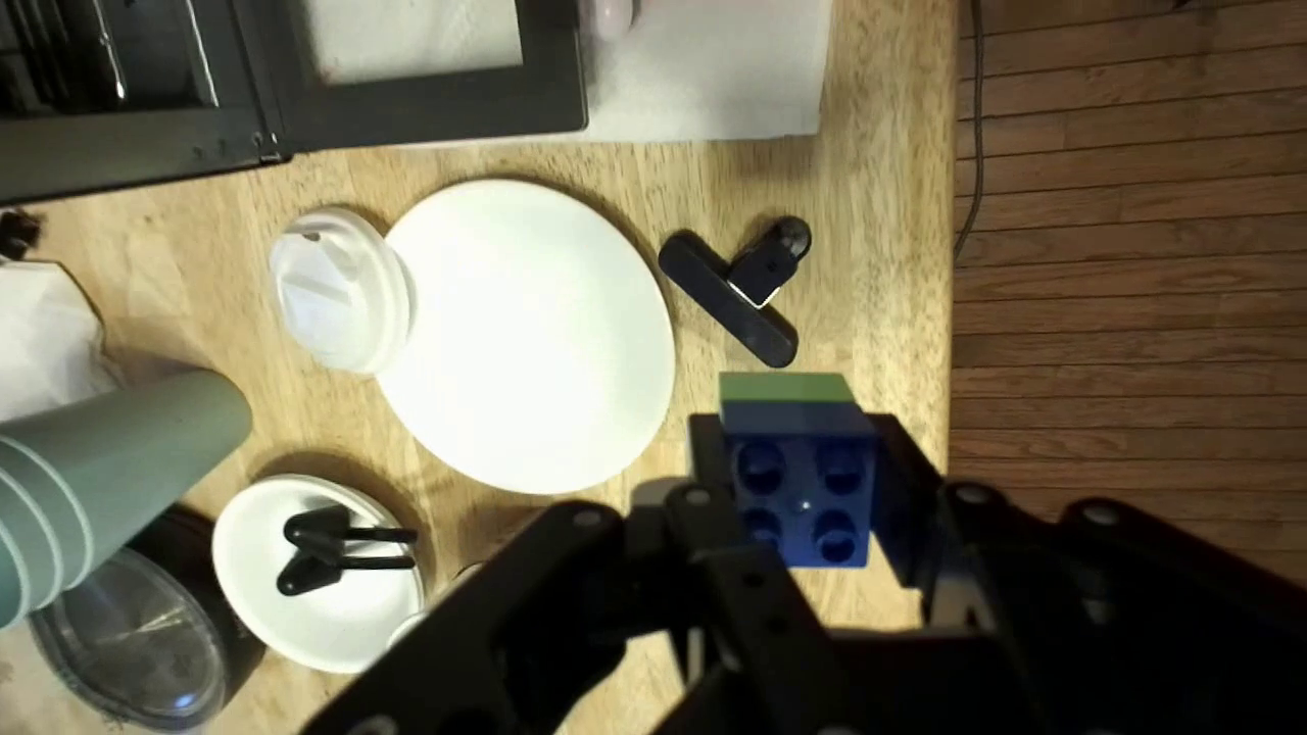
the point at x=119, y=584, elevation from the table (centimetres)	4.3
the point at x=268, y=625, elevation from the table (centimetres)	2.5
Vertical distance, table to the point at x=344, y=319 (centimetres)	3.1
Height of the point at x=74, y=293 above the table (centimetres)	0.0
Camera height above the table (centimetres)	36.5
